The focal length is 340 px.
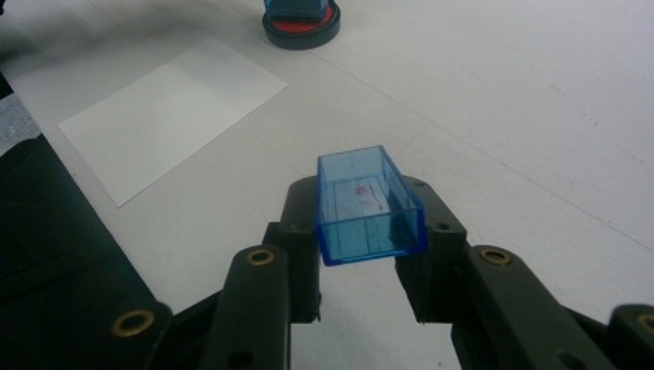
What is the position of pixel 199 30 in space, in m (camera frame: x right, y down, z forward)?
(-0.119, -0.145, 0.314)

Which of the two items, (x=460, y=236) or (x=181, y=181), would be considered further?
(x=181, y=181)

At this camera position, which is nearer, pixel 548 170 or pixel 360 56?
pixel 548 170

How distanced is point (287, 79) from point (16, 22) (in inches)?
11.92

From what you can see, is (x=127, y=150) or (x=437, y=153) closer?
(x=437, y=153)

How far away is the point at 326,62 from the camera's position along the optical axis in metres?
0.28

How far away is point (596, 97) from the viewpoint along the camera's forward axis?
0.772ft

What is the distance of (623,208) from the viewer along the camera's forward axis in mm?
189

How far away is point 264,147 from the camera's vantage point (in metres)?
0.23

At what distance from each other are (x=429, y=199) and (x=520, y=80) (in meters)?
0.22

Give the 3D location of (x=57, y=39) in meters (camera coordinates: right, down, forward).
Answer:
(-0.258, -0.139, 0.320)

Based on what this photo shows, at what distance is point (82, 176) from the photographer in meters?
0.23

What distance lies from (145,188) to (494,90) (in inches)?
10.04

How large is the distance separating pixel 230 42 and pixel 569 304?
31.0cm

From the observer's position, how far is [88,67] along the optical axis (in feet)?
0.96

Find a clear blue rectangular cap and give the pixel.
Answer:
[369,204]

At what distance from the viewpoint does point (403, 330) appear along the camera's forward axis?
16.4 cm

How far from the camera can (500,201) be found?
19.7cm
